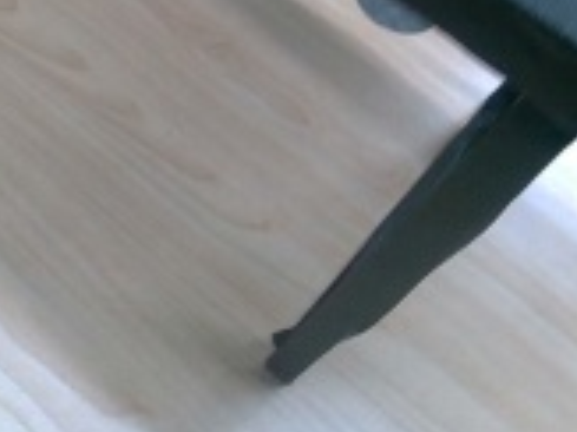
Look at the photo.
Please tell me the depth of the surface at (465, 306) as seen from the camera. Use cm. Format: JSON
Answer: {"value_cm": 35.8}
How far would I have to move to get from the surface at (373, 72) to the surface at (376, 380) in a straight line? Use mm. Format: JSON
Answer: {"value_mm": 159}
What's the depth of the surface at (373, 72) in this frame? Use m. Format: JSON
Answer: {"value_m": 0.404}
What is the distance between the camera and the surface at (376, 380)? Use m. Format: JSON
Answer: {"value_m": 0.332}
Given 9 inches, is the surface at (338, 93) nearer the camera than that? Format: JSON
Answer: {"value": false}
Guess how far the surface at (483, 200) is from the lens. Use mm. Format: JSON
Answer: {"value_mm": 175}
